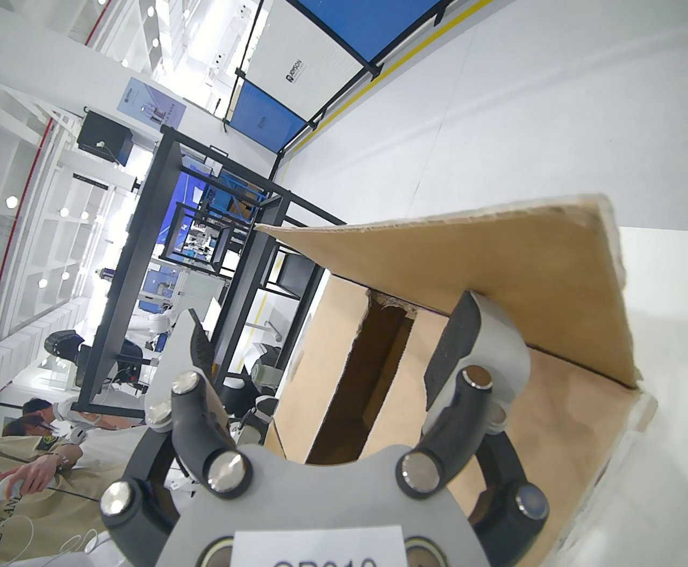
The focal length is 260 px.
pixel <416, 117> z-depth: 1.715 metres
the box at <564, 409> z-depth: 0.115 metres
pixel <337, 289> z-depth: 0.320 metres
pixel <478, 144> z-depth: 1.226 metres
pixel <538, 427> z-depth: 0.121 metres
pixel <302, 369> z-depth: 0.337 metres
